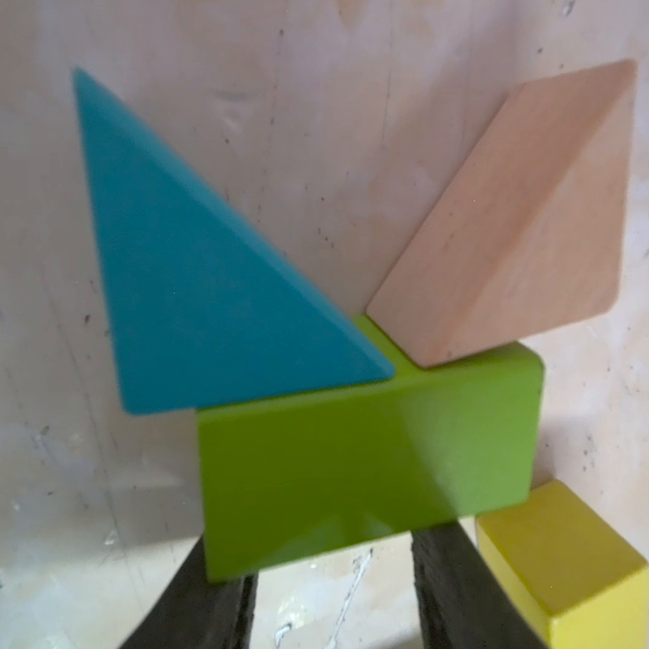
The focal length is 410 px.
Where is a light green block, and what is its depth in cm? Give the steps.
Location: (337, 468)
Opposite edges: (201, 472), (542, 383)
Size in pixels = √((542 − 201)² + (472 − 383)²) = 352 px
Physical size ≈ 5.9 cm
Depth = focal length × physical size ÷ size in pixels = 410 × 5.9 ÷ 352 = 6.9 cm
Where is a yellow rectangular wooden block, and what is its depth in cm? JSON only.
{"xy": [571, 573], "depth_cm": 10.1}
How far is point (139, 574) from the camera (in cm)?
9.4
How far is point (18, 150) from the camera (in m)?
0.07
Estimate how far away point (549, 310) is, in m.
0.07
